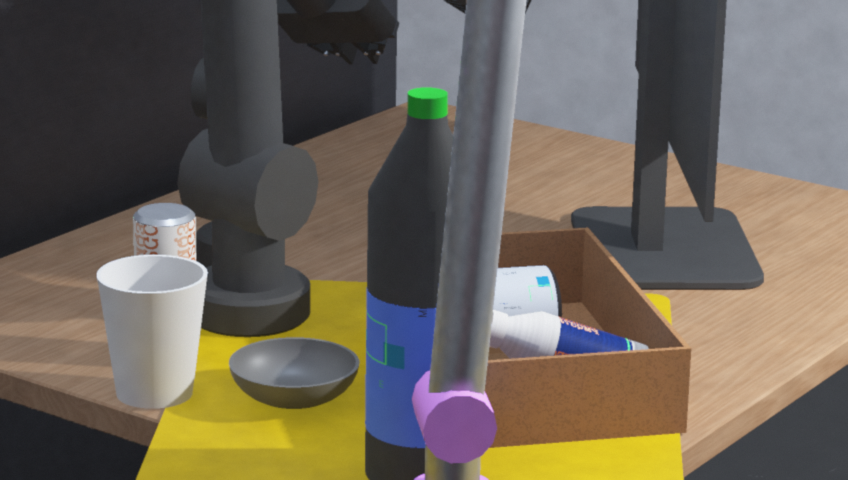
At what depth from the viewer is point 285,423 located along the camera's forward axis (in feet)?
6.709

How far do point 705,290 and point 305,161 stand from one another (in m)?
0.419

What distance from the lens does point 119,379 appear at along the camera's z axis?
2.070m

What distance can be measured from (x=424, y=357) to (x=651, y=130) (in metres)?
0.587

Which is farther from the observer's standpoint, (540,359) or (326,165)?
(326,165)

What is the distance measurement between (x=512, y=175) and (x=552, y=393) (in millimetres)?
707

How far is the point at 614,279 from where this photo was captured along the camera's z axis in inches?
86.70

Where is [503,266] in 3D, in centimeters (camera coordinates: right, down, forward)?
(7.3, 2.4, 228.1)

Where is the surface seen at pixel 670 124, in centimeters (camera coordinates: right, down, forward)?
(23.8, -11.1, 239.4)

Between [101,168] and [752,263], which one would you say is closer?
[752,263]

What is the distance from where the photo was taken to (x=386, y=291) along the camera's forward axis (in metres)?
1.876

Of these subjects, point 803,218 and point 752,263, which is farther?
point 803,218

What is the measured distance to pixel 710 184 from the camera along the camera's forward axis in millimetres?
2173

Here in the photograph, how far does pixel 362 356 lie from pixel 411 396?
29.4cm

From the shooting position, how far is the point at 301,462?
197.4 cm

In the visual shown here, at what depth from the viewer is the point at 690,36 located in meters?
2.269

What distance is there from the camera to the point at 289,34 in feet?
8.646
